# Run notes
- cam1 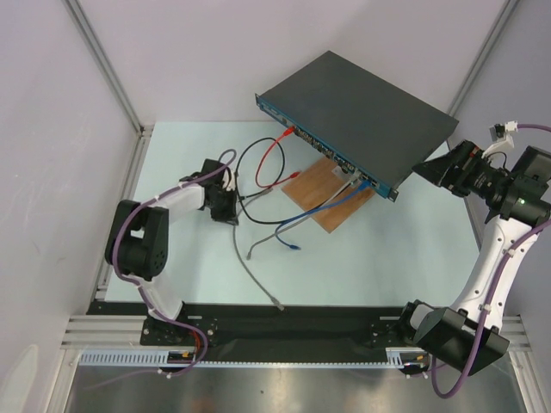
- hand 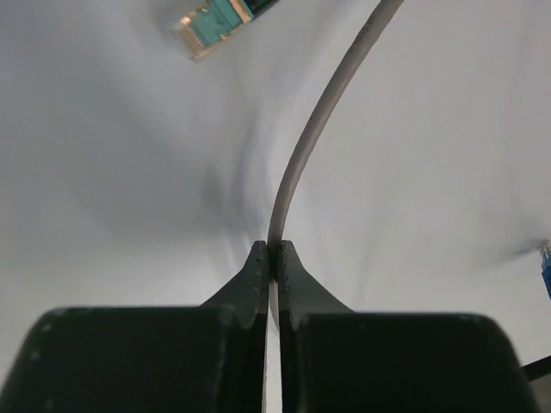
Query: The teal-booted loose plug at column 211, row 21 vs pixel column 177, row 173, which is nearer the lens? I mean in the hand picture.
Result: teal-booted loose plug at column 211, row 21
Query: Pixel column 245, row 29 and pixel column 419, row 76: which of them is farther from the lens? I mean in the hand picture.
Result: pixel column 419, row 76
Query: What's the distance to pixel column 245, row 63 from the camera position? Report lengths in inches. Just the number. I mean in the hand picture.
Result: 4.9
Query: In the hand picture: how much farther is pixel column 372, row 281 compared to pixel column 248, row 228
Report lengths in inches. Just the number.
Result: 1.7
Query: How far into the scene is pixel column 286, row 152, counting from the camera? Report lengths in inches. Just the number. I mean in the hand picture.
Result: 5.7
